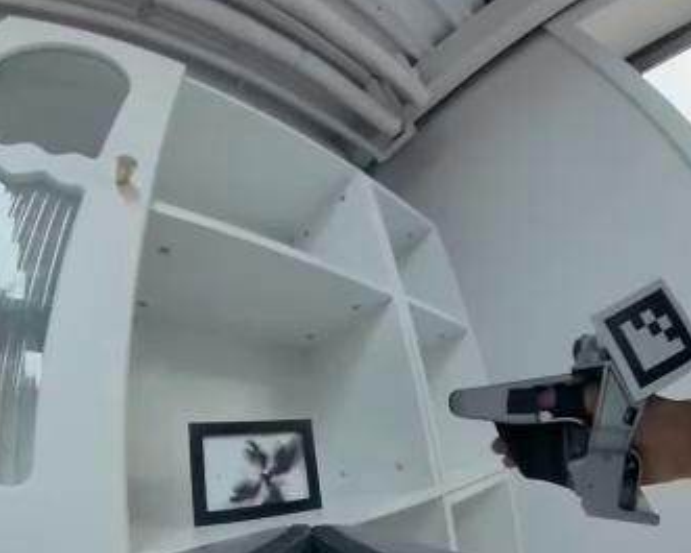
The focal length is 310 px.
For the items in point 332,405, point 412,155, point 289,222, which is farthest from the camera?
point 412,155

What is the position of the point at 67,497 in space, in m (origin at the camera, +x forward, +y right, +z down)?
(0.109, -0.162, 0.118)

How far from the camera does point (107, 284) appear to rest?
203 mm

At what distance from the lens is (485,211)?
3.703 ft

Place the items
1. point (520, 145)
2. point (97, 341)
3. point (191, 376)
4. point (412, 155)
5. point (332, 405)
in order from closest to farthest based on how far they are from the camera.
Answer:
1. point (97, 341)
2. point (191, 376)
3. point (332, 405)
4. point (520, 145)
5. point (412, 155)

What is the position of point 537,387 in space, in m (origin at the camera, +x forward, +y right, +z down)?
(0.208, 0.144, 0.073)

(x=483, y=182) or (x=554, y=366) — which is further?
(x=483, y=182)

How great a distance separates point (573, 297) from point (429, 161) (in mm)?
821

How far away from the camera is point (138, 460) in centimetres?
32.1

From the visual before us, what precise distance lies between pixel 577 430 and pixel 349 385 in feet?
1.29

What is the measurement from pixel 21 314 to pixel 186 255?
0.677ft

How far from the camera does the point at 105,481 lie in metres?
0.13

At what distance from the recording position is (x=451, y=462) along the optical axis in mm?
611

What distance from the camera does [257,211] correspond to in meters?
0.72

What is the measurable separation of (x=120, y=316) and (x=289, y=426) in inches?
9.29

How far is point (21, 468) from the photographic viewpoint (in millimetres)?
103

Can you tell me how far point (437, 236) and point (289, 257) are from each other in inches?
23.11

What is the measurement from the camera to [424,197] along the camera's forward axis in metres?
1.35

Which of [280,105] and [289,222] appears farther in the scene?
[280,105]

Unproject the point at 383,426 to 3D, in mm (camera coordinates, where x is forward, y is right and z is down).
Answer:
(464, 66, 235)

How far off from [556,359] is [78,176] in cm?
105.5

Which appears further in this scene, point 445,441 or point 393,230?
point 393,230

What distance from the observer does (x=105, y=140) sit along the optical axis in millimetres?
274
